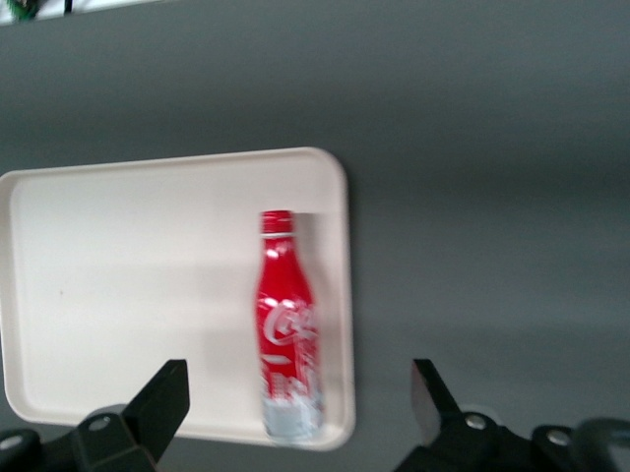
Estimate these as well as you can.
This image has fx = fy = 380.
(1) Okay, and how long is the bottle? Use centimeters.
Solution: 19.9 cm or so.
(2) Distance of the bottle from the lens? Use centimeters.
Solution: It's 31.9 cm away.
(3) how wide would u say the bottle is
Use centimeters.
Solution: I'd say 5.3 cm.
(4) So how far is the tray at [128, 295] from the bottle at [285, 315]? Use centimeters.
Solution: Roughly 18.4 cm in a straight line.
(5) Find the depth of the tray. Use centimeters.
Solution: It's 39.1 cm away.
